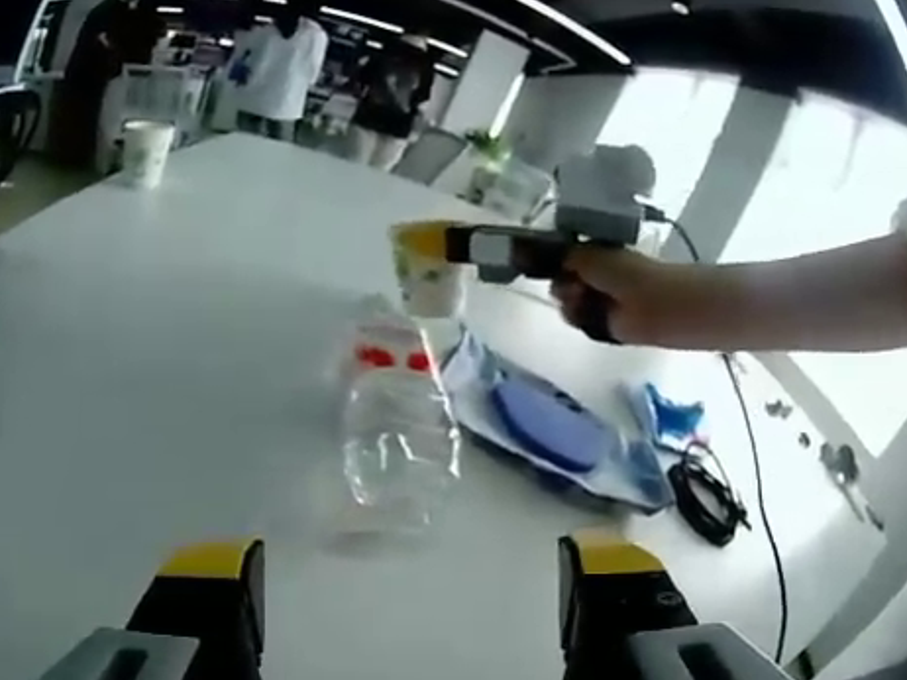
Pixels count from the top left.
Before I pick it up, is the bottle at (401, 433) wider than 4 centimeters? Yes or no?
Yes
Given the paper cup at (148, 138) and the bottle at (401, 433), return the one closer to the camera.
bottle
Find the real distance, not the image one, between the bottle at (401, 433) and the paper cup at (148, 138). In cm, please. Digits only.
48.4
